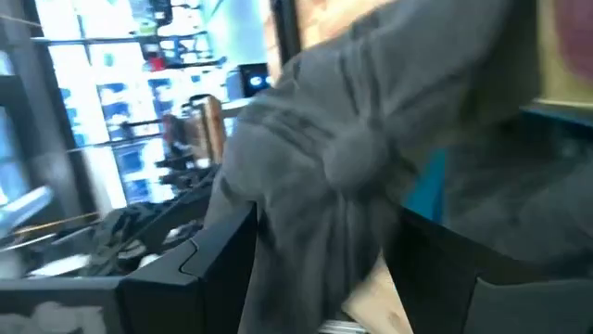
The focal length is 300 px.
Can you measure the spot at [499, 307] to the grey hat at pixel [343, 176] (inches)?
2.0 in
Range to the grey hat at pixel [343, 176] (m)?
0.093 m
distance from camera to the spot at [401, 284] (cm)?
8.8 cm
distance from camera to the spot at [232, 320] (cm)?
7.7 cm
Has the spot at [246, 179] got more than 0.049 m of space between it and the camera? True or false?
true
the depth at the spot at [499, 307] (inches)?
2.0 in
